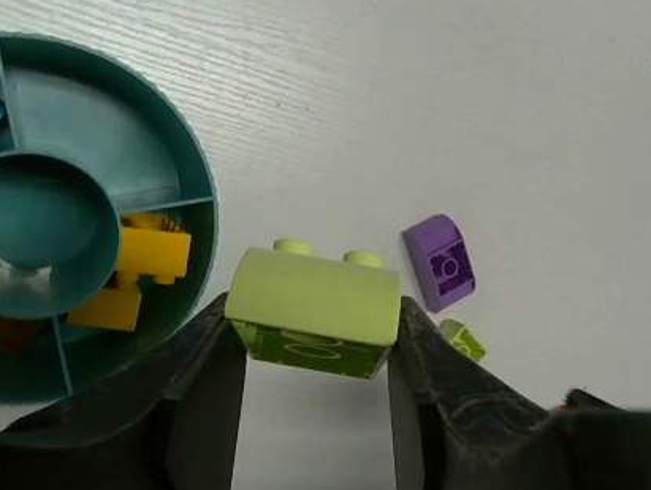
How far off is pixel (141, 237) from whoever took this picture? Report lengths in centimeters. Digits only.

26.7

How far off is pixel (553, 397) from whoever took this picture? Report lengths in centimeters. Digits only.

50.9

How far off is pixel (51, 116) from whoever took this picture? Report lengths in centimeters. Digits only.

30.2

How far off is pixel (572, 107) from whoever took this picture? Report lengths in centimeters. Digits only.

47.0

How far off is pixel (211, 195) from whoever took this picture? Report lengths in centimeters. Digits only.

27.4

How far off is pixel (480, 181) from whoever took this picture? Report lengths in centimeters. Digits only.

44.6

